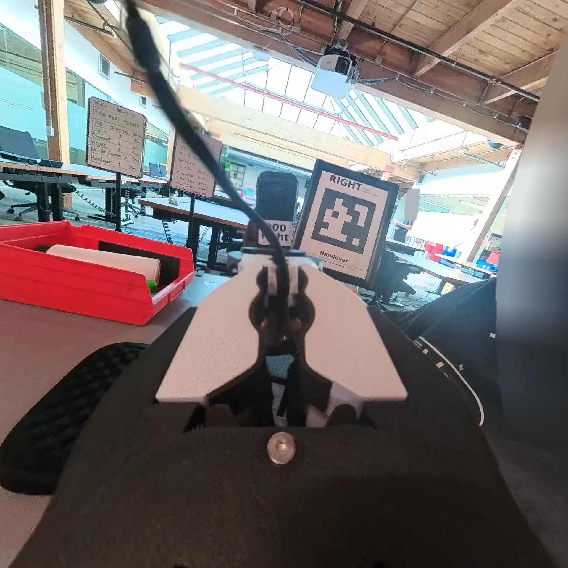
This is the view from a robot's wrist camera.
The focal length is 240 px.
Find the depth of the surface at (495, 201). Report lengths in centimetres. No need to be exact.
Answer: 426
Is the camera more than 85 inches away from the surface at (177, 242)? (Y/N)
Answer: Y
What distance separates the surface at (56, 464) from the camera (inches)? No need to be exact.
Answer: 8
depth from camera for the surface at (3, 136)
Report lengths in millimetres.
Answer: 2736
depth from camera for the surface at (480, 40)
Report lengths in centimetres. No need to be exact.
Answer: 298
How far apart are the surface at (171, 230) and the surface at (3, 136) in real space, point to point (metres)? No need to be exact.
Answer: 2.04
